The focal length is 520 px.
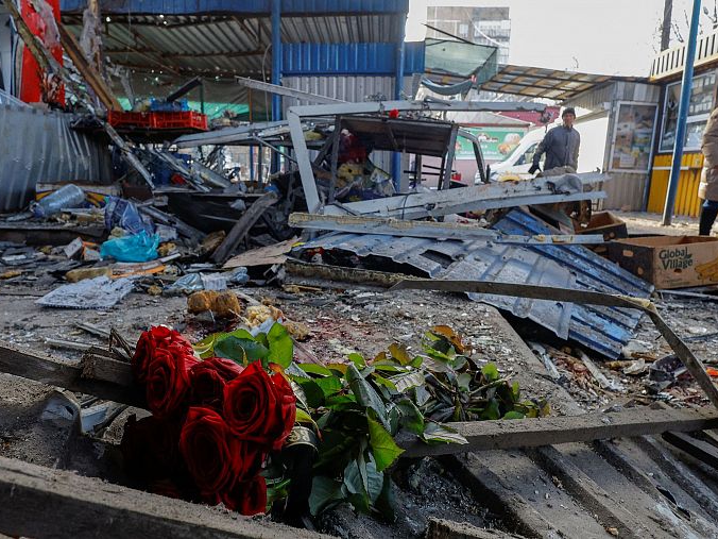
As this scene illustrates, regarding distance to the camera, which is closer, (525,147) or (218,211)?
(218,211)

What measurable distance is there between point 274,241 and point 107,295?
2730mm

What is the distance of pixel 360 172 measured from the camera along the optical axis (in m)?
7.35

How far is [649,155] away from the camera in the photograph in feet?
43.5

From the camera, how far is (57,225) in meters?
6.57

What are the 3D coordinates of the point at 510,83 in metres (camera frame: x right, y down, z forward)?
(4.53, -5.57, 15.68)

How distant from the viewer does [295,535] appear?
95cm

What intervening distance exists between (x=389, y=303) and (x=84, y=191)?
676cm

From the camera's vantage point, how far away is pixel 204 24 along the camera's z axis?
12.3 m

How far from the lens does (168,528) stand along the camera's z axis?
0.79m

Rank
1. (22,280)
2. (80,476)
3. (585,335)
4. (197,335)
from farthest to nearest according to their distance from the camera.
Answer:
(22,280) → (585,335) → (197,335) → (80,476)

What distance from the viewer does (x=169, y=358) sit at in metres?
1.30

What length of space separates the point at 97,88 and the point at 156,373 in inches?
435

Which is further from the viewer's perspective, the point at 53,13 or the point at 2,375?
the point at 53,13

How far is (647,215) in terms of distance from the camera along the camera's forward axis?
483 inches

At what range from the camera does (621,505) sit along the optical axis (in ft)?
5.52

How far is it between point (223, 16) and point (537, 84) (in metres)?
9.14

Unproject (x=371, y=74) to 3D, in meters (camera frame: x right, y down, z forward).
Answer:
(0.27, -4.40, 11.80)

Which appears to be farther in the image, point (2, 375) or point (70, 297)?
point (70, 297)

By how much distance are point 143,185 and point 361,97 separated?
206 inches

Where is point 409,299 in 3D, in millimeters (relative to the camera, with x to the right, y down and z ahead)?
(369, 218, 3830)

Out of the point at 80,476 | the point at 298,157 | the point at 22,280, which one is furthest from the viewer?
the point at 298,157

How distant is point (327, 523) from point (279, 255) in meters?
3.40
